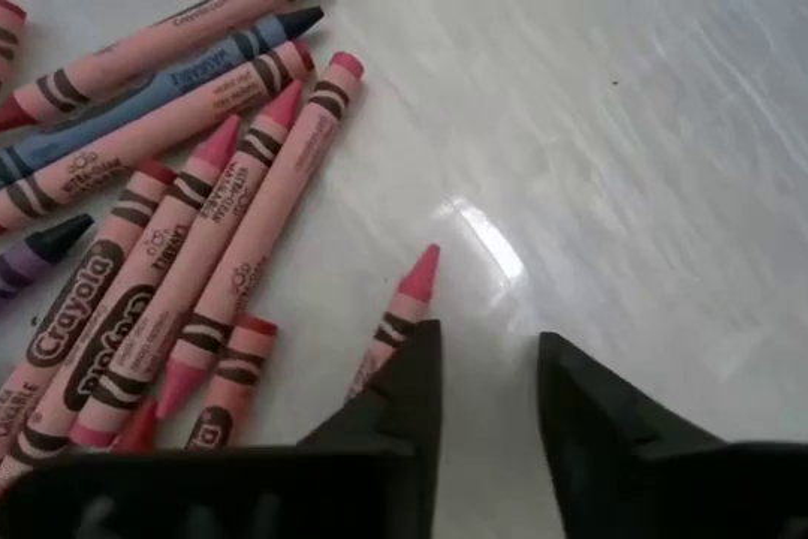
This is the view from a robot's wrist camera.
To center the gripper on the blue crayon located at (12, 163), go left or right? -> Should be left.
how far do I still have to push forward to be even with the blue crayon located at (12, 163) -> About 1.4cm along the axis.
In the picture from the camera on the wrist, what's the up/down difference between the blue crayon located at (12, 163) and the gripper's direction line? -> 4.1cm up.
